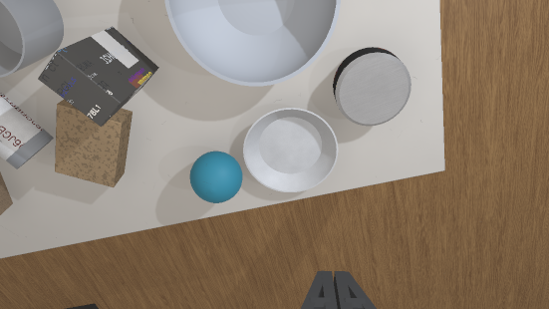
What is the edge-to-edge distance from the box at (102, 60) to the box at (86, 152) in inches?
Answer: 1.4 inches
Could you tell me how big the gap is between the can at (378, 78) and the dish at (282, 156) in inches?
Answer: 0.9 inches
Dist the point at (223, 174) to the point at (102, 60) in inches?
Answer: 6.9 inches
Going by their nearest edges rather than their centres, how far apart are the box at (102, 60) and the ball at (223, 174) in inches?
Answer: 4.1 inches
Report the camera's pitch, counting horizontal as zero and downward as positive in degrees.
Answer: 63 deg
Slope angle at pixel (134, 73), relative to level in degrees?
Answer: 90 deg
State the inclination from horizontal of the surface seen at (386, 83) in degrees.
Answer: 0 deg
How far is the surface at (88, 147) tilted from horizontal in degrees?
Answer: 0 deg
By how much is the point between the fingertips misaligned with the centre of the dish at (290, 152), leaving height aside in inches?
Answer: 6.0 inches
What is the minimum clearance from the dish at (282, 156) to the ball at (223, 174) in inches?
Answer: 0.3 inches
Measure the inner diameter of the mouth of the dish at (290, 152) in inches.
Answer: 4.6 inches
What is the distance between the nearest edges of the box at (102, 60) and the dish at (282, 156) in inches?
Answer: 5.0 inches
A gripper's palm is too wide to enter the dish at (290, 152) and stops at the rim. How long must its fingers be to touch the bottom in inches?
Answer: 0.7 inches
